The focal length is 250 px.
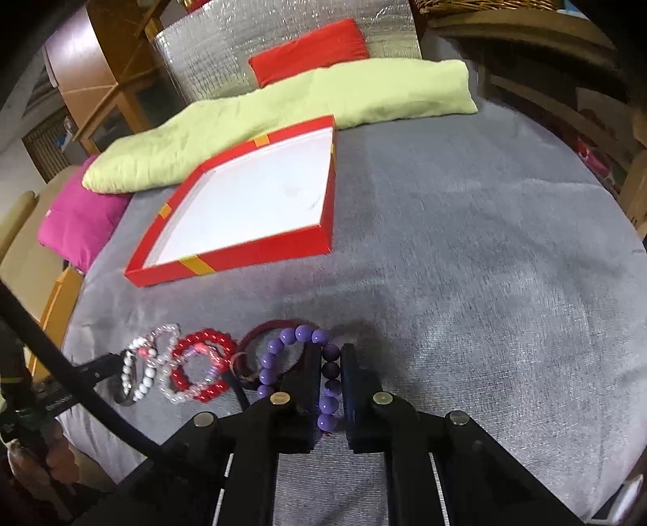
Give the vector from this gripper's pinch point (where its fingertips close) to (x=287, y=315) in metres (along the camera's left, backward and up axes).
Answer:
(0.029, -0.041, 0.016)

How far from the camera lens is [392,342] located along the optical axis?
5.48 inches

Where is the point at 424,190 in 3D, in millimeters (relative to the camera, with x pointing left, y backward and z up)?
(-92, -212, 90)

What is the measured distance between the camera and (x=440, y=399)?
0.373ft

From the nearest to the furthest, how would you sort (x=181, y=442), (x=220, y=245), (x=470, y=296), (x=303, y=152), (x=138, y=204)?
(x=181, y=442) → (x=470, y=296) → (x=220, y=245) → (x=303, y=152) → (x=138, y=204)

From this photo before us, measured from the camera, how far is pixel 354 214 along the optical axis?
213mm

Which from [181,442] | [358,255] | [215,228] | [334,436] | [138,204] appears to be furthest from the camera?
[138,204]

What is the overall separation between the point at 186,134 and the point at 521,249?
0.567 metres

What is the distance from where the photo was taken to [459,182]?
0.684 ft

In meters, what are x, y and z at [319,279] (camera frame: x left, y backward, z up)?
(0.006, -0.180, 0.004)

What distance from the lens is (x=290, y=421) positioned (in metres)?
0.070

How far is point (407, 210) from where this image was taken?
201 mm

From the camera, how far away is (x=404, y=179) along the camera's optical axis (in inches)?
8.98

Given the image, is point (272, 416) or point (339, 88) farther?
point (339, 88)

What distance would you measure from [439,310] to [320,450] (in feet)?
0.355

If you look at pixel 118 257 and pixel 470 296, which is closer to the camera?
pixel 470 296

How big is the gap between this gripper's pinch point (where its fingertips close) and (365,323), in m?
0.034

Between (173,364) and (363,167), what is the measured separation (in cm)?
27.2

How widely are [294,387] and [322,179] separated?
22.8 centimetres

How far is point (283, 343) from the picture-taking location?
14.3 centimetres

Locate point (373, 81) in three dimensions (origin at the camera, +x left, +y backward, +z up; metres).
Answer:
(-0.074, -0.300, 0.332)

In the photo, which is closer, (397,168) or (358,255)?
(358,255)

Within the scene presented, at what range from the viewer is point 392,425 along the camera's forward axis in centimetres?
6.4

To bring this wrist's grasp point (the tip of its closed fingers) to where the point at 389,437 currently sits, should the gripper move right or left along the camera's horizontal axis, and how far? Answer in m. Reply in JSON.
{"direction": "right", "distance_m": 0.017}

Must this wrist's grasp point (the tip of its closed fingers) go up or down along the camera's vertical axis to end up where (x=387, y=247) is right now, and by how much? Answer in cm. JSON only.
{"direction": "up", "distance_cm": 6.4}

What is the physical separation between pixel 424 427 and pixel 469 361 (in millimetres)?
71

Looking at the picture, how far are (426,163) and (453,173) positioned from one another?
1.37 inches
